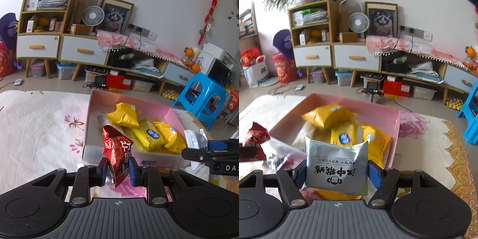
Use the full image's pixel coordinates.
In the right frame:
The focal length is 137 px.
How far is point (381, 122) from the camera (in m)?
0.334
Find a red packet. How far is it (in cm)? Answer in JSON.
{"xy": [255, 139], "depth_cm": 18.4}
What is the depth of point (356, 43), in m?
0.871
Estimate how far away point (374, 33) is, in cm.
95.8
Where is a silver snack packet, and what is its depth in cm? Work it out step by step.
Position in the image: (336, 165)
Opposite edges: (306, 165), (367, 169)
Span in pixels = √((367 - 306)² + (169 - 165)²) = 61 px
True span ≈ 5.6 cm
Depth = focal length · true span / span in pixels = 137 · 5.6 / 61 = 12.6 cm
